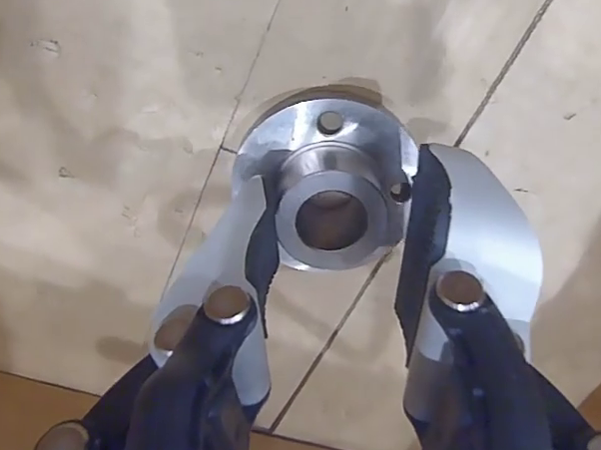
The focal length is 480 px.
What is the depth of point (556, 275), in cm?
16.3
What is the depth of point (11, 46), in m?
0.115
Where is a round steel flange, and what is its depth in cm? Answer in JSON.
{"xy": [334, 161], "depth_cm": 12.2}
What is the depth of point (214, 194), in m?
0.139
